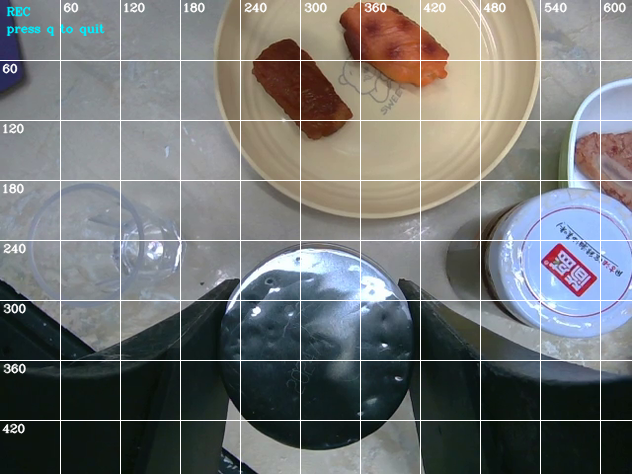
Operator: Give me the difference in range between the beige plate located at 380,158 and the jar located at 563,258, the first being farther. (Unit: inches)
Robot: roughly 3.9 in
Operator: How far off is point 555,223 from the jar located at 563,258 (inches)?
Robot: roughly 0.6 in
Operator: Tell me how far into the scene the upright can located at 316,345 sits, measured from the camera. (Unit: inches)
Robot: roughly 4.1 in
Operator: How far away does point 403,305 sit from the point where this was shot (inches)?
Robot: roughly 4.2 in
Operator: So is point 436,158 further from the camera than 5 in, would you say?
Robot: yes
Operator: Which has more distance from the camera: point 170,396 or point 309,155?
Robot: point 309,155
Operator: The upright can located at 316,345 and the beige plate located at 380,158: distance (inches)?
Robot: roughly 6.9 in
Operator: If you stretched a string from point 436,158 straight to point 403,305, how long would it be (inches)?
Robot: roughly 6.7 in
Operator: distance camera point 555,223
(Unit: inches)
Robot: roughly 6.1 in
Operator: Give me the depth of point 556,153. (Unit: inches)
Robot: roughly 9.8 in
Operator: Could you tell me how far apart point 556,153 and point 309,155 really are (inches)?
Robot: roughly 6.3 in
